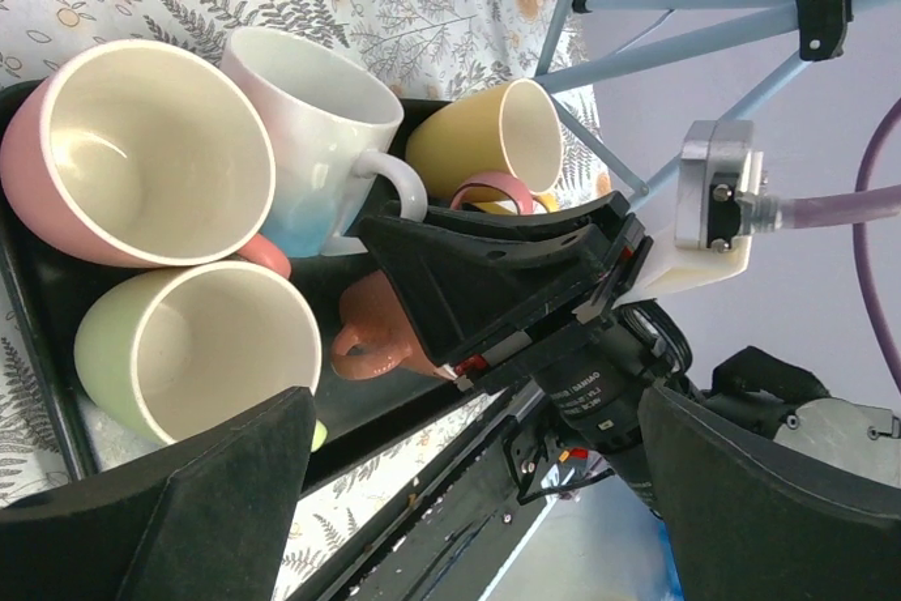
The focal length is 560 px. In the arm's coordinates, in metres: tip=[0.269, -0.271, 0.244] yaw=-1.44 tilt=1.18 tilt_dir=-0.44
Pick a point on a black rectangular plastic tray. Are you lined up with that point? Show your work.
Black rectangular plastic tray: pixel (56, 284)
Spot straight below the gripper: (135, 358)
Offset right in the picture ~ -0.034 m
Offset up in the picture ~ 0.036 m
Picture right, in the arm's axes = (cos(yaw), sin(yaw)) = (cos(-1.44), sin(-1.44)) = (0.130, -0.991)
Picture up, in the arm's axes = (-sin(yaw), cos(yaw)) = (0.991, 0.130)
Move = offset right * picture right + offset up * picture up = -0.034 * (0.130, -0.991) + 0.036 * (0.991, 0.130) = (0.031, 0.038) m
Goal = tip + move = (0.269, -0.271) + (0.031, 0.038) = (0.300, -0.233) m
Length of the move = sqrt(0.031**2 + 0.038**2) = 0.049 m
Lined up (within 0.02 m)? 0.049 >= 0.02, so no
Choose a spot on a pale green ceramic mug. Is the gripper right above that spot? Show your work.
Pale green ceramic mug: pixel (199, 336)
Spot straight below the gripper: (135, 358)
Offset right in the picture ~ 0.024 m
Offset up in the picture ~ 0.011 m
Picture right, in the arm's axes = (cos(yaw), sin(yaw)) = (cos(-1.44), sin(-1.44)) = (0.130, -0.991)
Picture up, in the arm's axes = (-sin(yaw), cos(yaw)) = (0.991, 0.130)
Move = offset right * picture right + offset up * picture up = 0.024 * (0.130, -0.991) + 0.011 * (0.991, 0.130) = (0.014, -0.022) m
Goal = tip + move = (0.269, -0.271) + (0.014, -0.022) = (0.283, -0.293) m
Length of the move = sqrt(0.014**2 + (-0.022)**2) = 0.026 m
Lined up (within 0.02 m)? 0.026 >= 0.02, so no
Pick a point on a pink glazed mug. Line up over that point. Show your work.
Pink glazed mug: pixel (137, 157)
Spot straight below the gripper: (135, 358)
Offset right in the picture ~ -0.003 m
Offset up in the picture ~ 0.101 m
Picture right, in the arm's axes = (cos(yaw), sin(yaw)) = (cos(-1.44), sin(-1.44)) = (0.130, -0.991)
Picture up, in the arm's axes = (-sin(yaw), cos(yaw)) = (0.991, 0.130)
Move = offset right * picture right + offset up * picture up = -0.003 * (0.130, -0.991) + 0.101 * (0.991, 0.130) = (0.100, 0.016) m
Goal = tip + move = (0.269, -0.271) + (0.100, 0.016) = (0.369, -0.255) m
Length of the move = sqrt(0.100**2 + 0.016**2) = 0.101 m
Lined up to begin with (within 0.02 m)? 0.101 >= 0.02, so no
